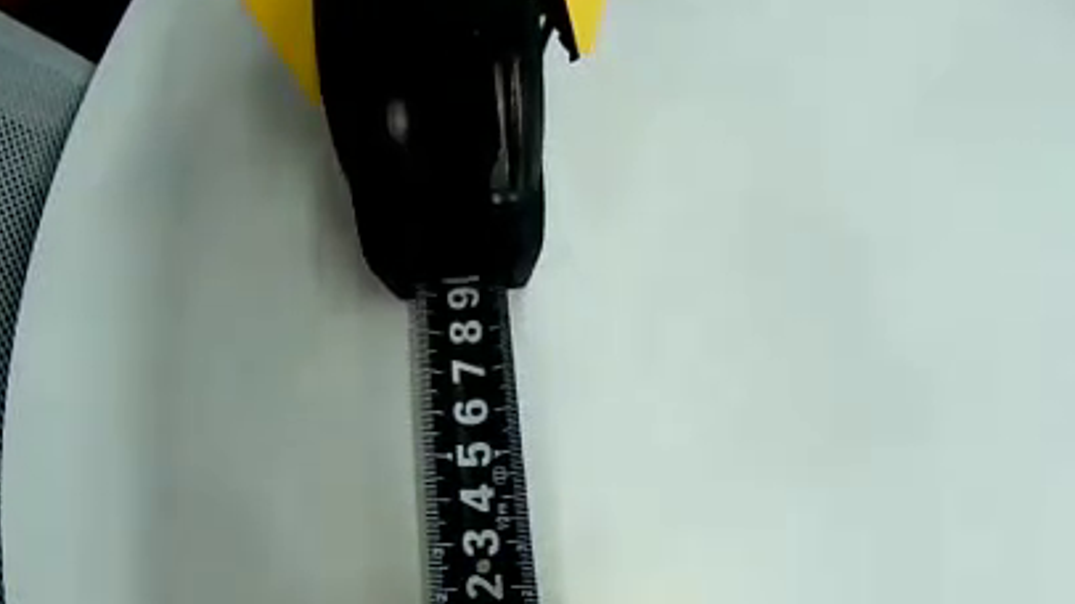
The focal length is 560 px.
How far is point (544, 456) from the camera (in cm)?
13.7
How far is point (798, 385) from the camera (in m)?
0.138
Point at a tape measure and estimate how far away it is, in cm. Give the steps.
Position in the image: (480, 570)
Opposite edges: (422, 485), (526, 478)
Size in pixels = √((526 − 422)² + (485 − 478)²) = 104 px
Real size ≈ 2.3 cm
Distance from the camera = focal length × real size ÷ size in pixels = 560 × 2.3 ÷ 104 = 12.4 cm
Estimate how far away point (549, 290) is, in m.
0.148
